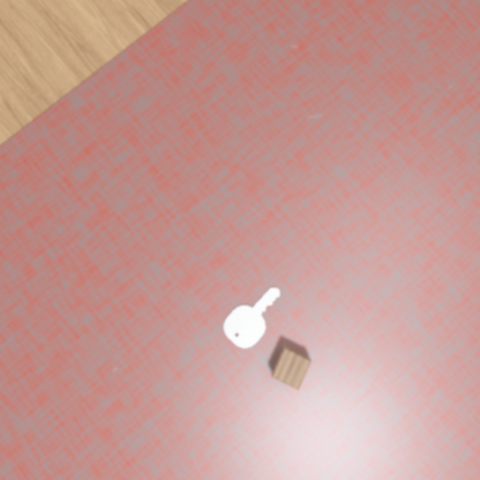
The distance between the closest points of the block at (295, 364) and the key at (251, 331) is 1.8 cm.
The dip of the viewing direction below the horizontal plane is 82°.
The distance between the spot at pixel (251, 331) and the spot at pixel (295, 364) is 4.3 cm.
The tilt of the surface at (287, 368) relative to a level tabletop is 0°.
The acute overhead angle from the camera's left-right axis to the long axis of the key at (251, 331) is 47°.
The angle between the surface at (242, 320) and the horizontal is 0°.
